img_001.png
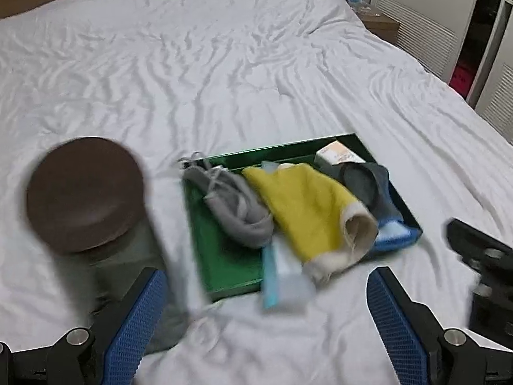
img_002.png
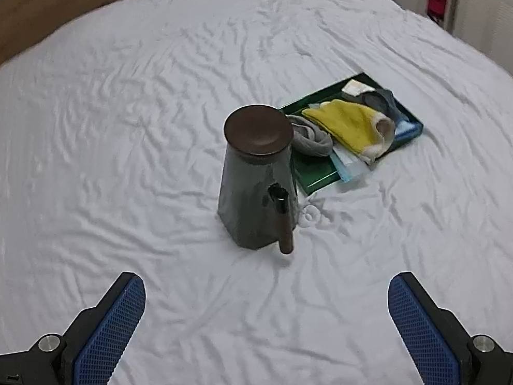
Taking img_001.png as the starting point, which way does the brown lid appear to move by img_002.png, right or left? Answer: right
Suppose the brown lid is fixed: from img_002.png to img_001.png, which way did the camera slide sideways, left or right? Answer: right
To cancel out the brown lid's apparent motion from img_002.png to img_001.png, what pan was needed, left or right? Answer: left
